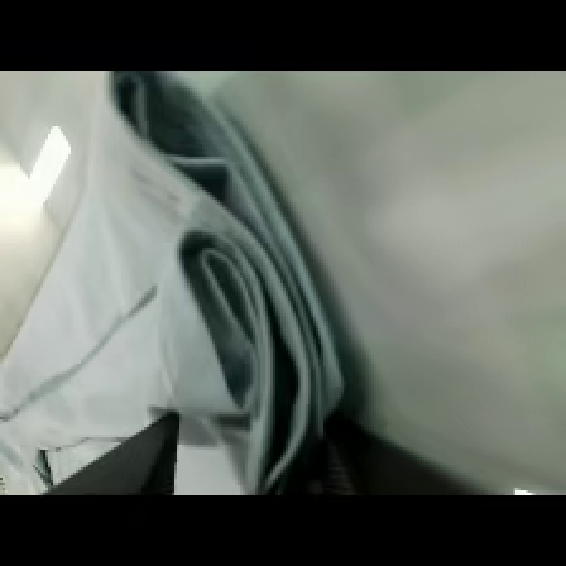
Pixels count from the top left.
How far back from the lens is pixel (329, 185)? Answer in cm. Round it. 13 cm
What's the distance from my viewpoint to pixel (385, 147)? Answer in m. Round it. 0.12 m
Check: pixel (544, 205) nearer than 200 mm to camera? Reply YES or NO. YES
